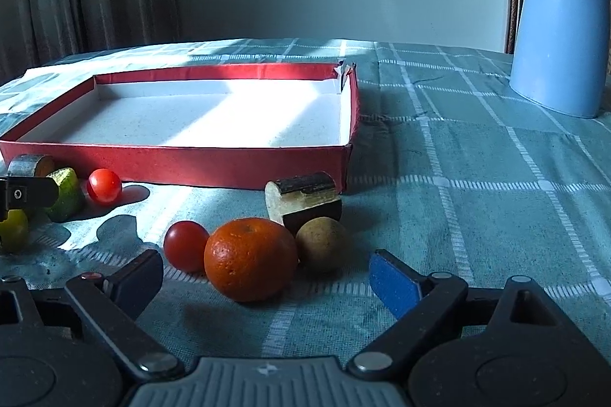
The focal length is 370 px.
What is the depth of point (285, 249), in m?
0.161
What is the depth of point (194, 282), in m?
0.173
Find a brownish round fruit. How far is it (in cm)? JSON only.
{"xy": [322, 243], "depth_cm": 17.3}
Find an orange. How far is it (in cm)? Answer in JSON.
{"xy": [251, 258], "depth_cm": 15.4}
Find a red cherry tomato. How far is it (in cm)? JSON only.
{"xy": [186, 245], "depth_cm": 17.6}
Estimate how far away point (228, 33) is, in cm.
131.3
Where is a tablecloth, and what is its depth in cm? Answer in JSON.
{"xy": [490, 193], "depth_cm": 22.3}
